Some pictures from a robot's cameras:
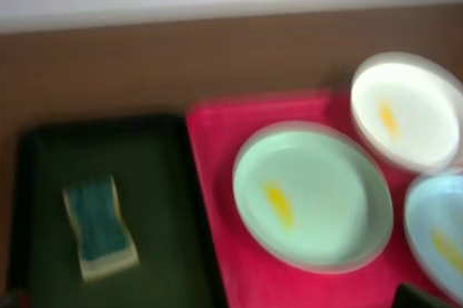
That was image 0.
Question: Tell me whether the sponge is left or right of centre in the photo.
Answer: left

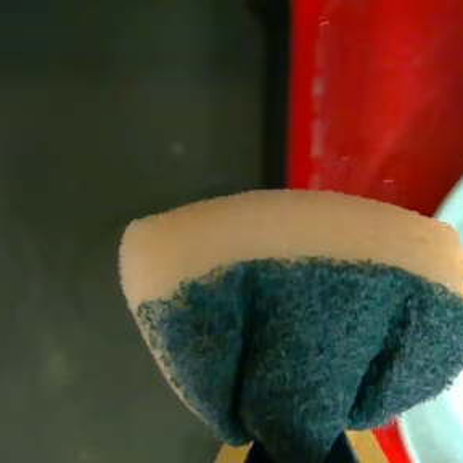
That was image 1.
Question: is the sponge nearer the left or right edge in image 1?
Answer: right

